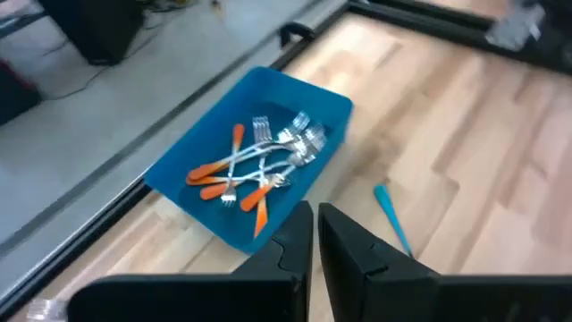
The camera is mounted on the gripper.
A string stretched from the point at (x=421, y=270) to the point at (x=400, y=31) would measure 62 cm.
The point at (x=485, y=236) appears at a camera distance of 35 cm.
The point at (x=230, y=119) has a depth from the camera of 47 cm.
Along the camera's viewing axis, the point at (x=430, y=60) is 52 cm out.
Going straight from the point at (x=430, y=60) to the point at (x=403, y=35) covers 9 cm.
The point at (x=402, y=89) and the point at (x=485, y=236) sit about 26 cm from each other.
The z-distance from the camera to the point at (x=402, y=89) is 49 cm.
